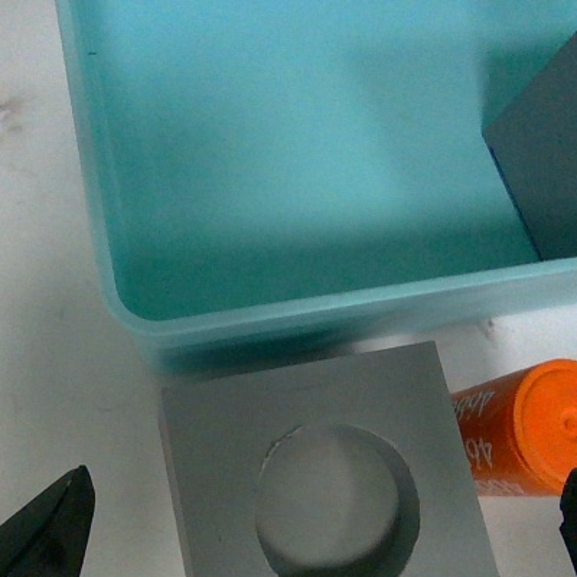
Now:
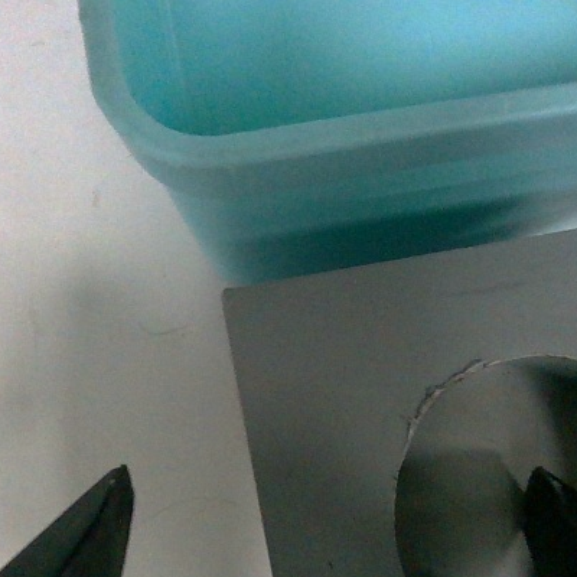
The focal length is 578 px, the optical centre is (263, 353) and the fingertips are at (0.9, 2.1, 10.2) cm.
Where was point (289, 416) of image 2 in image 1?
[196, 458]
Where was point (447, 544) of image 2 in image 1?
[285, 530]
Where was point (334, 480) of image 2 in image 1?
[221, 493]
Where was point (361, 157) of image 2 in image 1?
[240, 326]
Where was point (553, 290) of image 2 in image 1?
[339, 388]
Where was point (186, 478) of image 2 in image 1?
[123, 512]
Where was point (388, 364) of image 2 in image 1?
[251, 429]
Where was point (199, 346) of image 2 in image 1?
[134, 418]
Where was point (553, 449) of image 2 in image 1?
[345, 470]
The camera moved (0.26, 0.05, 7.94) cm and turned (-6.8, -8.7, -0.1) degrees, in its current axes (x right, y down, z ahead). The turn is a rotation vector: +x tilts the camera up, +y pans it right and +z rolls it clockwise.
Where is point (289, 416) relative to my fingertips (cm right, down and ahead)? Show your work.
In image 1: (196, 458)
Lens distortion: small
Without the rotation = (196, 458) rotated by (6.8, 8.7, 0.1) degrees = (284, 388)
Disparity in y = 388 - 416 = -28 px
Pixels from centre = 388 - 353 = 35 px
Depth = (focal length * move down - pixels from centre * move ahead) / disparity = (578 * 0.05 - 35 * 7.94) / (-28) = (28.9 - 277.9) / (-28) = -249 / (-28) = 8.9 cm
Right of the camera = (x - centre x) * depth / focal length = (289 - 263) * 8.9 / 578 = 0.4 cm
Down from the camera = (y - centre y) * depth / focal length = (416 - 353) * 8.9 / 578 = 1.0 cm
Offset = (right, down, depth) - fingertips = (0.4, 1.0, 8.9) - (0.9, 2.1, 10.2) = (-0.5, -1.1, -1.3) cm
Between the fingers? maybe
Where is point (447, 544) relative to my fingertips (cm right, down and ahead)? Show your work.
In image 1: (285, 530)
Lens distortion: small
Without the rotation = (285, 530) rotated by (6.8, 8.7, 0.1) degrees = (372, 460)
Disparity in y = 460 - 544 = -84 px
Pixels from centre = 460 - 353 = 107 px
Depth = (focal length * move down - pixels from centre * move ahead) / disparity = (578 * 0.05 - 107 * 7.94) / (-84) = (28.9 - 849.58) / (-84) = -820.68 / (-84) = 9.8 cm
Right of the camera = (x - centre x) * depth / focal length = (447 - 263) * 9.8 / 578 = 3.1 cm
Down from the camera = (y - centre y) * depth / focal length = (544 - 353) * 9.8 / 578 = 3.2 cm
Offset = (right, down, depth) - fingertips = (3.1, 3.2, 9.8) - (0.9, 2.1, 10.2) = (2.2, 1.1, -0.4) cm
Between the fingers? maybe
